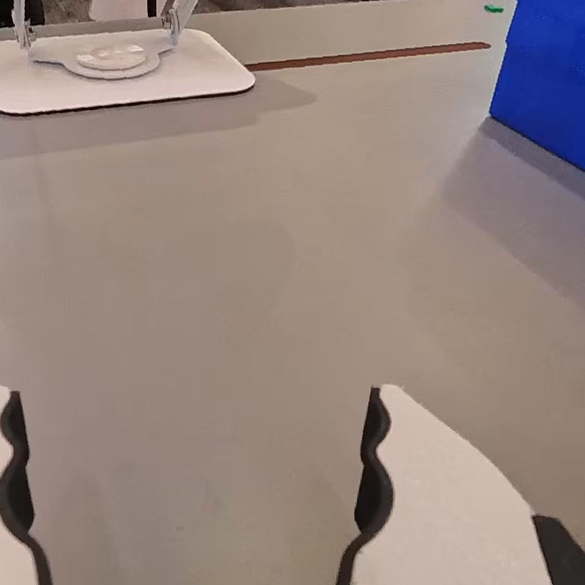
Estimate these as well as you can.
If I'm looking through this camera, how far away is the bare grey table near (183, 276)? Reply in plain English. That's 32cm.
What's the depth to pixel (298, 371)? Reply in plain English. Approximately 27cm.
Given pixel (286, 148) and pixel (159, 561), return the one farther from the camera. Reply in plain English. That would be pixel (286, 148).
Distance of pixel (385, 433) from the lens? Reply in plain English. Close to 11cm.
From where this photo was taken, how far away is pixel (50, 468)? Reply in plain English. I'd say 21cm.
